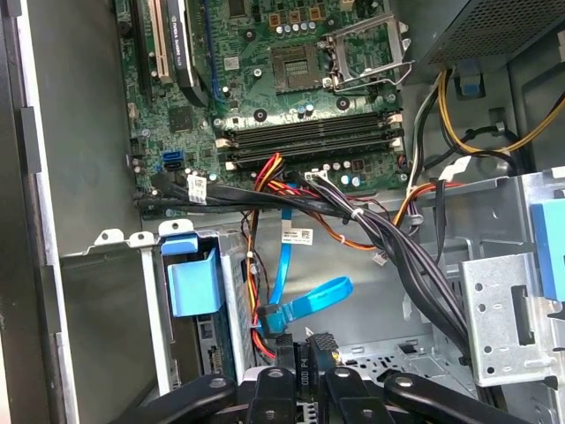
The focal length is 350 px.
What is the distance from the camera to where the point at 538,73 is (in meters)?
0.29

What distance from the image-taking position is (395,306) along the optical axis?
12.80 inches

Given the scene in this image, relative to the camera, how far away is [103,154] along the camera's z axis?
267 millimetres

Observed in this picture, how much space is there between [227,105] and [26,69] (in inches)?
6.67

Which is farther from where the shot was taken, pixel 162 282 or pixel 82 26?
pixel 82 26

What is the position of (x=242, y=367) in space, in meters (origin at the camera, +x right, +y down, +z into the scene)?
(-0.020, 0.081, 0.188)

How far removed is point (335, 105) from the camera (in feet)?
1.03

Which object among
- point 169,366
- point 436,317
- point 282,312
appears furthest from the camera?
point 282,312

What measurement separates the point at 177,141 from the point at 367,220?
0.601 feet

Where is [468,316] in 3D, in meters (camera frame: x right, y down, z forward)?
(0.091, 0.049, 0.168)

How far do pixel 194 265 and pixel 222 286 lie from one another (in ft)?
0.07

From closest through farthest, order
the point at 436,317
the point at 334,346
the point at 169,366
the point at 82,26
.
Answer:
the point at 334,346, the point at 169,366, the point at 436,317, the point at 82,26

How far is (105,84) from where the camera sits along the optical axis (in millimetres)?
287

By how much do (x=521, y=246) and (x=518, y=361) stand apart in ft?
0.18

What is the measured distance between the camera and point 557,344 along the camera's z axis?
0.540 ft

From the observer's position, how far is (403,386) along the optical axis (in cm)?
10.4

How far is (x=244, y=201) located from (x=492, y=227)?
0.15m

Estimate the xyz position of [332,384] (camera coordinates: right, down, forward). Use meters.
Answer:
(0.016, 0.052, 0.107)

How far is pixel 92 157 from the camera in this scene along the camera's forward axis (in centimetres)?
25.1

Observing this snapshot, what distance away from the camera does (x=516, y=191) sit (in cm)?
17.3

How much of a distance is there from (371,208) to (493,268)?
0.453ft

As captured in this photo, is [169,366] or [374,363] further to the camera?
[374,363]

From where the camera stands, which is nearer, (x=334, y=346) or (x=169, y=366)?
(x=334, y=346)
